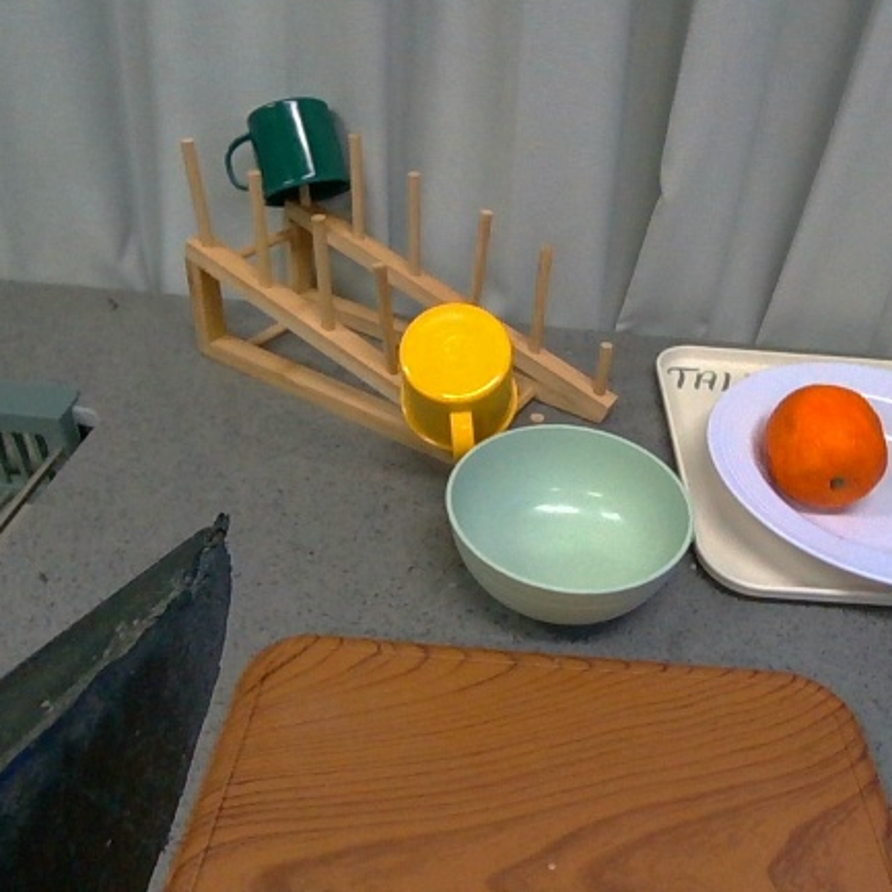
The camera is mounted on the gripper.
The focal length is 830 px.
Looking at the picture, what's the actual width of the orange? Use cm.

Approx. 7.4 cm.

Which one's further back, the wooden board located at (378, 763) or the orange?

The orange.

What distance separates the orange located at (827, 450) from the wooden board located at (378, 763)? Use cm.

Approx. 32.7 cm.

